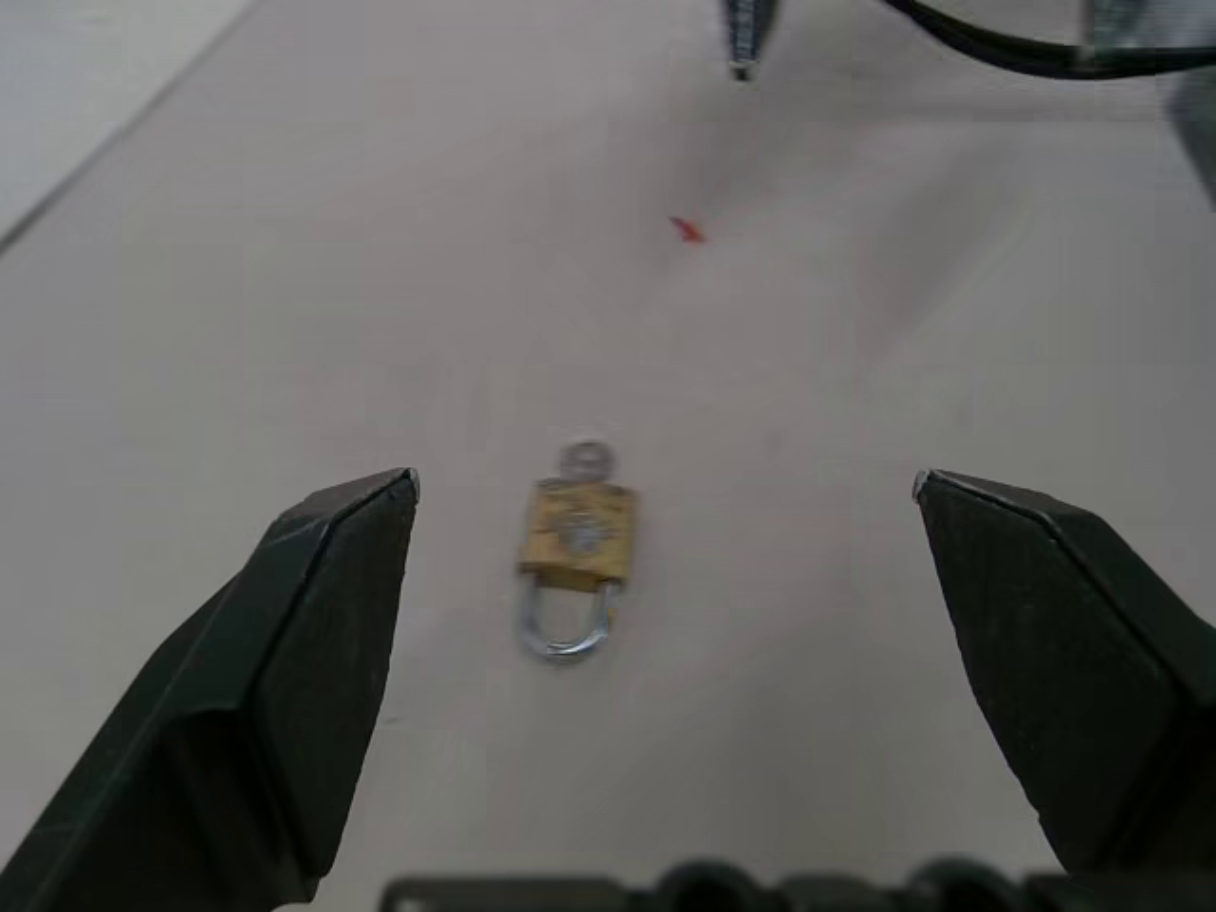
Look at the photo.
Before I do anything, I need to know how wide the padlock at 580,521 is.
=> about 21 mm
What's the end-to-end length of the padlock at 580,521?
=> about 37 mm
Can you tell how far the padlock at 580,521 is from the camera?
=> about 153 mm
